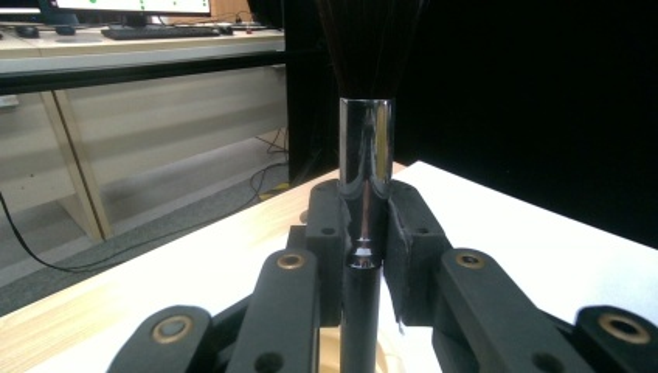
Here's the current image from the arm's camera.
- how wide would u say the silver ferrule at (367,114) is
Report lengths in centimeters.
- Approximately 1.3 cm.
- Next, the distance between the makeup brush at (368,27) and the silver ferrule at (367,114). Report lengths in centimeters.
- It's about 1.9 cm.
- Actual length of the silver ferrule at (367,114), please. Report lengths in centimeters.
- About 4.4 cm.
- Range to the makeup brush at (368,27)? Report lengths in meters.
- I'd say 0.072 m.
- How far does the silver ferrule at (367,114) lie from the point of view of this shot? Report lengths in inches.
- It's 3.2 in away.
